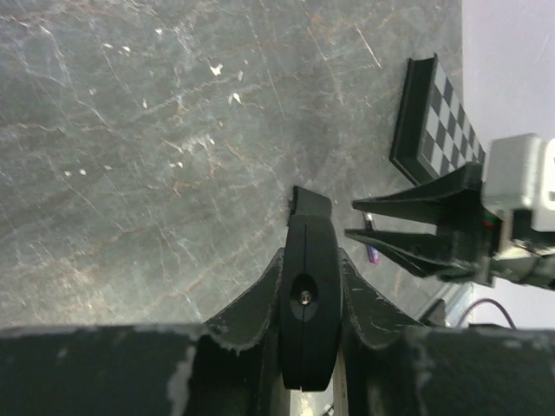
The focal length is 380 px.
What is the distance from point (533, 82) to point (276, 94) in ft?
1.937

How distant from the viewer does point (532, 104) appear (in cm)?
65.5

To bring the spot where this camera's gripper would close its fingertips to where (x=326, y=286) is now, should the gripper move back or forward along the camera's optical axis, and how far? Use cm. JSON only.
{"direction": "back", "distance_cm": 5.7}

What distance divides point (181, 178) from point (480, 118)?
26.64 inches

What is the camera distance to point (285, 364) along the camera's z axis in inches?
3.49

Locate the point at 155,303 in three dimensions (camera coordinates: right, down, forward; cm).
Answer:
(-7.9, 6.3, 25.3)

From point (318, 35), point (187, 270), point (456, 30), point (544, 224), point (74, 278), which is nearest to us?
point (544, 224)

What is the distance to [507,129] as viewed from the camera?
0.690 m

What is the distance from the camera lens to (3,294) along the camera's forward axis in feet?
0.639

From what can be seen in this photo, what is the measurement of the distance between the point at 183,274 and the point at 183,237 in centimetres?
2.5

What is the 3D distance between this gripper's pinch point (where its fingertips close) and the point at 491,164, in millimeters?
119

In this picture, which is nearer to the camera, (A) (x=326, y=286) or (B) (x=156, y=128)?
(A) (x=326, y=286)

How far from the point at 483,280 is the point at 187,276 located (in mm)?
199

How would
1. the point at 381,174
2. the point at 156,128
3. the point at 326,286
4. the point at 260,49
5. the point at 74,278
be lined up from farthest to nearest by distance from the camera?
the point at 381,174 > the point at 260,49 > the point at 156,128 > the point at 74,278 > the point at 326,286

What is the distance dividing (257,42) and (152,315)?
219mm

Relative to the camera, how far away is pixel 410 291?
556 millimetres

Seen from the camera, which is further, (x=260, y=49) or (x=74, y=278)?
(x=260, y=49)

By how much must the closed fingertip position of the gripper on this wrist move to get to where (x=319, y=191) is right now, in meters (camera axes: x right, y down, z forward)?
(0.029, -0.035, 0.226)

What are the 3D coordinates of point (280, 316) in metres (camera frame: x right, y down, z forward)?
(0.001, 0.026, 0.089)

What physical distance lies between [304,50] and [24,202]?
255 mm

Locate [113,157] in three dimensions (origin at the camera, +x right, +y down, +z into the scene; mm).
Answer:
(-95, -30, 229)

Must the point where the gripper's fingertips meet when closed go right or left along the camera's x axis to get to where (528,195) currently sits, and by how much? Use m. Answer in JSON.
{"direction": "right", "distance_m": 0.108}

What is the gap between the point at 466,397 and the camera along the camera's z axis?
0.029 metres

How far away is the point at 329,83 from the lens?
376 mm

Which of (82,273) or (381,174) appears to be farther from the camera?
(381,174)

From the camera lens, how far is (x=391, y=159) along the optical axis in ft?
1.576

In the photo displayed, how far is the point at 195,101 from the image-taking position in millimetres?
266
